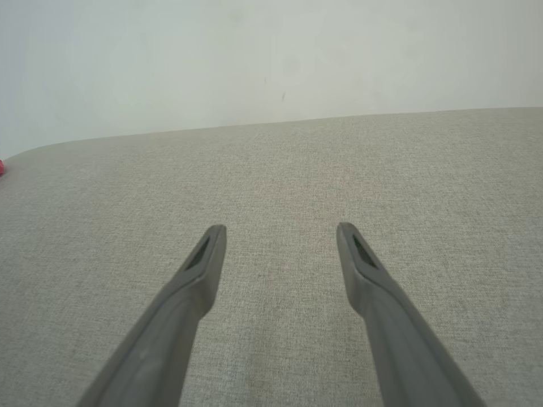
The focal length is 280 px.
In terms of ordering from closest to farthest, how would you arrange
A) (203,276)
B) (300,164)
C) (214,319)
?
(203,276) → (214,319) → (300,164)

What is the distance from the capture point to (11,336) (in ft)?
0.642

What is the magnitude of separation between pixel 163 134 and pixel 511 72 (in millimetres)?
629

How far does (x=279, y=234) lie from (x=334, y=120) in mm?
252

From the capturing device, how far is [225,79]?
0.596 meters

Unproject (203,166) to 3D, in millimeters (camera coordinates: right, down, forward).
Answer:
(-77, -42, 327)

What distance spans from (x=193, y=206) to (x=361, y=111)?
44.6cm

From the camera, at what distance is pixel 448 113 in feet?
1.249

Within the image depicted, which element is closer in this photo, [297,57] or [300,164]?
[300,164]

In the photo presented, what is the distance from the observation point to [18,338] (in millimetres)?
194

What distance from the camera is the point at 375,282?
0.254 feet

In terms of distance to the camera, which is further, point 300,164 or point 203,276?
point 300,164

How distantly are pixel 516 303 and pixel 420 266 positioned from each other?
0.056m

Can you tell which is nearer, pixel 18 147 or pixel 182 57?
pixel 182 57

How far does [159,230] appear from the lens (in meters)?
0.246

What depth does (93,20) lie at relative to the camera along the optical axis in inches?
23.00

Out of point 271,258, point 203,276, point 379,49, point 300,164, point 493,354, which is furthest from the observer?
point 379,49

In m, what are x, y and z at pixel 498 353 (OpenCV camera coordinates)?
(0.119, 0.078, 0.127)

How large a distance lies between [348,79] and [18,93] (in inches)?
30.88

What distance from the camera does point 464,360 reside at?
0.129m

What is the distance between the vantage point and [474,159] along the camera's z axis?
259mm

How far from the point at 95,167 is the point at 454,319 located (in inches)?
16.83

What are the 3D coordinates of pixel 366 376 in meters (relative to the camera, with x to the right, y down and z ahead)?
(0.050, 0.090, 0.134)
